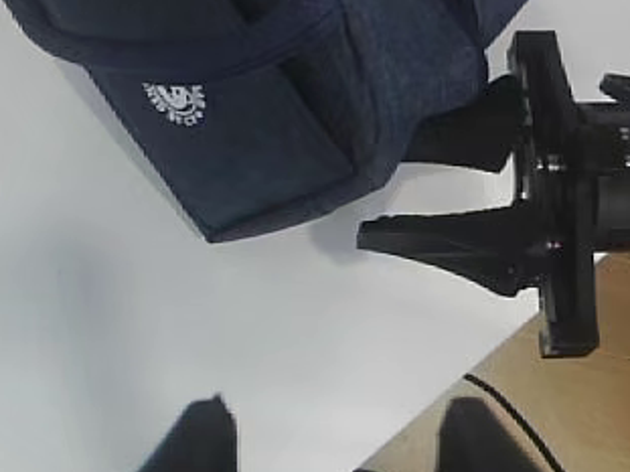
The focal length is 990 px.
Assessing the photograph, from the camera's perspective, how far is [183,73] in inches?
12.59

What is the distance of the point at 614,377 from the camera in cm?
138.3

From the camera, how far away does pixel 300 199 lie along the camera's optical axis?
1.214ft

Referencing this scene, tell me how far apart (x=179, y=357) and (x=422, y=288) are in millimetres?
130

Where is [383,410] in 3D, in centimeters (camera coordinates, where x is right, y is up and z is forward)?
(3.3, -8.3, 47.9)

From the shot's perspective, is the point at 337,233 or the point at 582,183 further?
the point at 337,233

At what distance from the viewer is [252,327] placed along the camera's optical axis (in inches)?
18.02

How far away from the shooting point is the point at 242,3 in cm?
30.4

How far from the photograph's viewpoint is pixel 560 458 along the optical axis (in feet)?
4.35

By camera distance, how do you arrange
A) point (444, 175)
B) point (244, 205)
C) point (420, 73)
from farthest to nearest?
point (444, 175), point (244, 205), point (420, 73)

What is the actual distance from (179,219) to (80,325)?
0.06 metres

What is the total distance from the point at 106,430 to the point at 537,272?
199 mm

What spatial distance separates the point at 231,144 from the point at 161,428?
141 millimetres

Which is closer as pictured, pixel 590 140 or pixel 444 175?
pixel 590 140

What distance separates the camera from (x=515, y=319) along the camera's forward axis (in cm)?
51.9

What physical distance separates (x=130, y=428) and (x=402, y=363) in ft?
0.45

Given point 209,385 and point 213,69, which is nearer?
point 213,69

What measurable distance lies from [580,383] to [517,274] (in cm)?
108.0

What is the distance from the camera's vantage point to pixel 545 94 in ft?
1.10

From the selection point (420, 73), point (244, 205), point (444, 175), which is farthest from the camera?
point (444, 175)

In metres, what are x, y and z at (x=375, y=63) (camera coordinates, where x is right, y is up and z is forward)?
(0.018, 0.051, 0.296)

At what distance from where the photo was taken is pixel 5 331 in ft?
1.35

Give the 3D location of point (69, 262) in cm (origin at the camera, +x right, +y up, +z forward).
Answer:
(-10.5, -1.1, 42.8)
